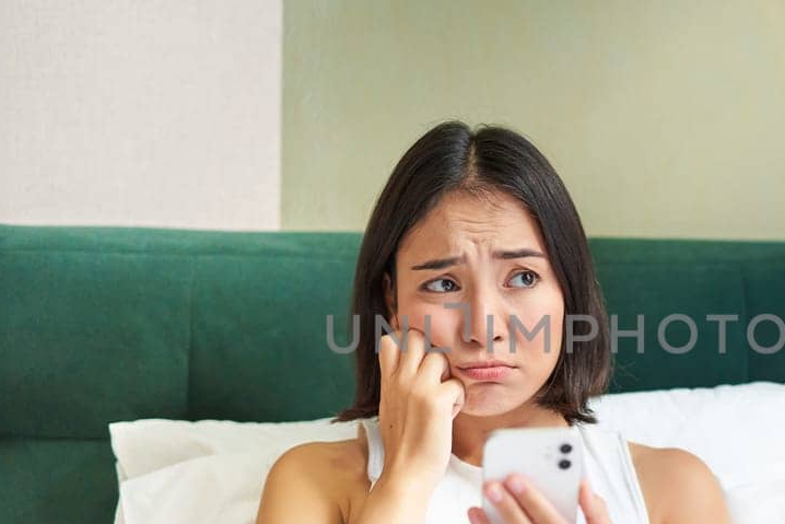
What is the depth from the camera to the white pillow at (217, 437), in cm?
150.6
